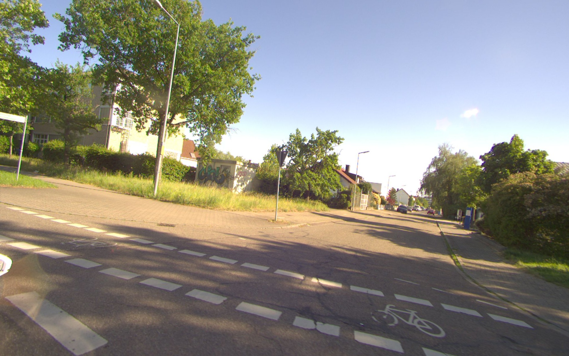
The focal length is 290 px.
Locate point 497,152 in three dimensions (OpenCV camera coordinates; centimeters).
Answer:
(1371, -212, 1892)

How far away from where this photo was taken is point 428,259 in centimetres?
883

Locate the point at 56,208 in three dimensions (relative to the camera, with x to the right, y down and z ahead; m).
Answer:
(-7.03, 0.66, 8.95)

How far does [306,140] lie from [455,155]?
44098mm

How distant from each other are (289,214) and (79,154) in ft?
65.7

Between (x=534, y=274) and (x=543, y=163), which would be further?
(x=543, y=163)

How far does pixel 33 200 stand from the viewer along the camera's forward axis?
9.65 meters

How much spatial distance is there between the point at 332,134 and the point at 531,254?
17.2 meters

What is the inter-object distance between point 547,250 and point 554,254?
0.24m

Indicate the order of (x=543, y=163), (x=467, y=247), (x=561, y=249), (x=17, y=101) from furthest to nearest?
(x=543, y=163)
(x=17, y=101)
(x=467, y=247)
(x=561, y=249)

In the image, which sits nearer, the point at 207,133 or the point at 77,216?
the point at 77,216

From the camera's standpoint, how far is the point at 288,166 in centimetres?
2760

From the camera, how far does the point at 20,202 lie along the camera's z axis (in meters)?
9.29

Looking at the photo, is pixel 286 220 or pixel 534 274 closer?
pixel 534 274

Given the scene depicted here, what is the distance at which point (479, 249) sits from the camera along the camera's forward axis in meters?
12.8

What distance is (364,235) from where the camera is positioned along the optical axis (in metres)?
12.4

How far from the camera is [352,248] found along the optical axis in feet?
29.5

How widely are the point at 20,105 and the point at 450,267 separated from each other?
2029 centimetres

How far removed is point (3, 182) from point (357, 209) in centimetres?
3211

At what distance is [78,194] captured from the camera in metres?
12.3

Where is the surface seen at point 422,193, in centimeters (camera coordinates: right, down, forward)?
(3153, 175, 6728)

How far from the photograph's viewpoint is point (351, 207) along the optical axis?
33.9 metres

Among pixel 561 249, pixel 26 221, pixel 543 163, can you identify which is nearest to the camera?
pixel 26 221
